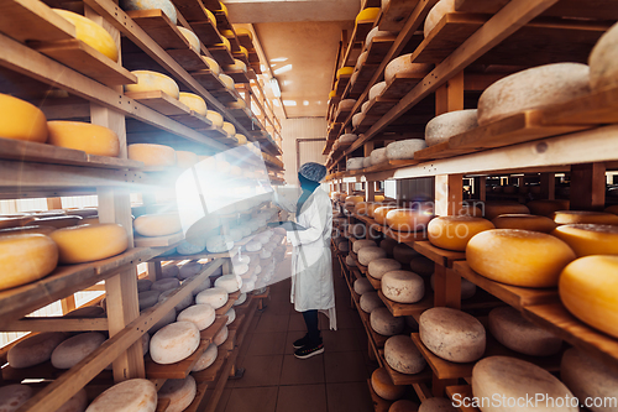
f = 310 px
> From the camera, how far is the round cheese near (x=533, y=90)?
I'd estimate 76.6 cm.
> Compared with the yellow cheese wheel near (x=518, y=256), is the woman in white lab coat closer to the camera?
No.
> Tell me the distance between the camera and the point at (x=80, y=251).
Depth: 97.9 cm.
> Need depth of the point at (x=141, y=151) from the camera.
The depth is 128.1 cm.
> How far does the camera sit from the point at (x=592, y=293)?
I'd estimate 67.0 cm.
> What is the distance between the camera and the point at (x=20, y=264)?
The depth is 77.9 cm.
